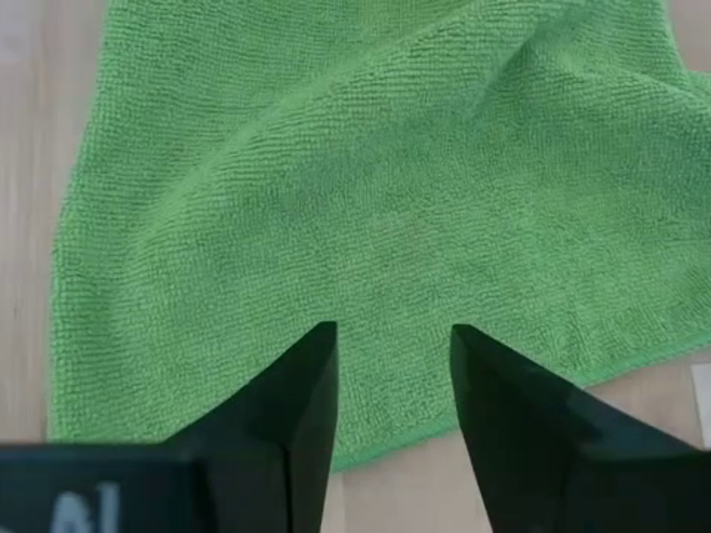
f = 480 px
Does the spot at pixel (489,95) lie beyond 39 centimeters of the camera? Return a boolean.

false

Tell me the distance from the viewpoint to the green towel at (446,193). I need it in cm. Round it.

Depth: 18 centimeters.

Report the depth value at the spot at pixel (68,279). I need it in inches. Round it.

Roughly 6 inches from the viewpoint.

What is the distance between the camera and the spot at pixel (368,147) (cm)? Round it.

It's roughly 18 centimeters from the lens.

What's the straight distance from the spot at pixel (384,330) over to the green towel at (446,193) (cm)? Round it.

My estimate is 6 centimeters.

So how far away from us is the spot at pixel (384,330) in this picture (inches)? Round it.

It's 7 inches away.

